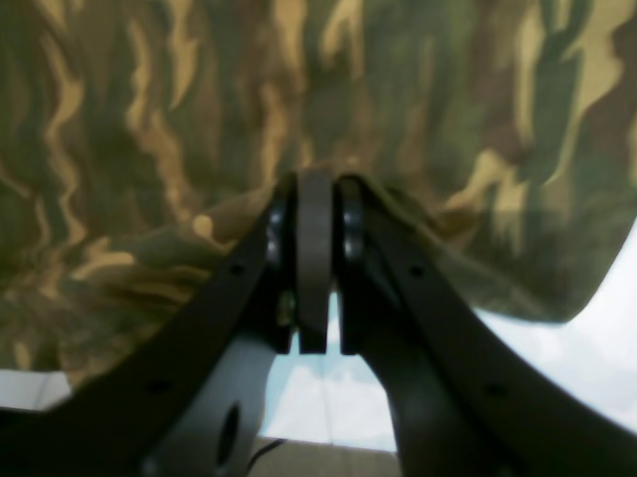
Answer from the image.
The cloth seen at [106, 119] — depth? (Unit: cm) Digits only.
20.8
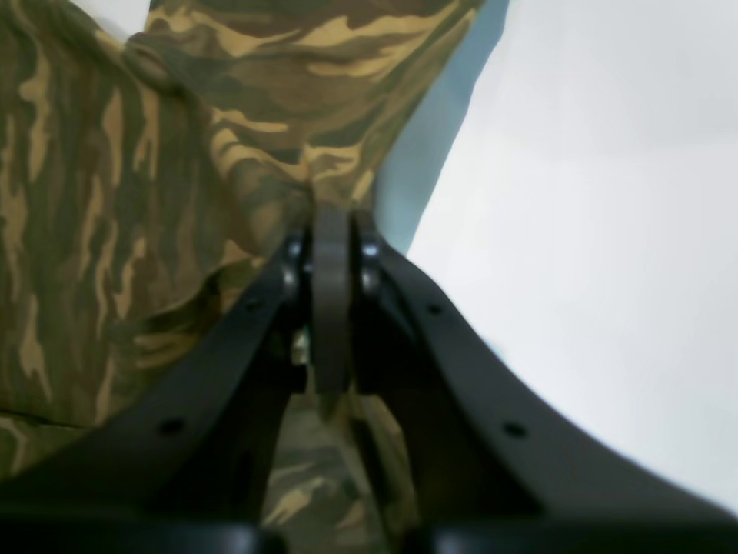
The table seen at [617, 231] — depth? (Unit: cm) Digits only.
18.3
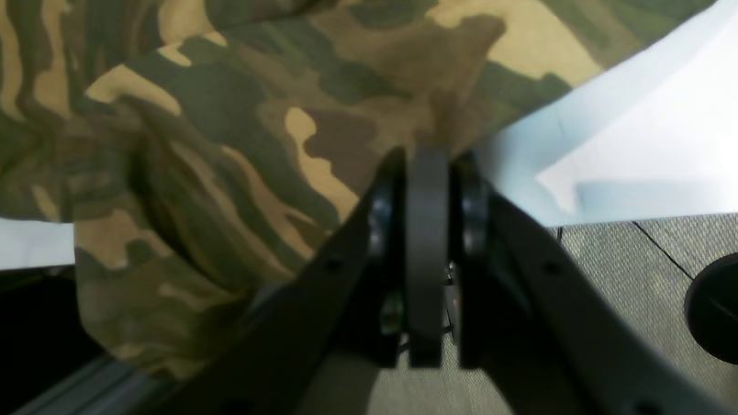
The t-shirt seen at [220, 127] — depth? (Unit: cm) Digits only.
18.4
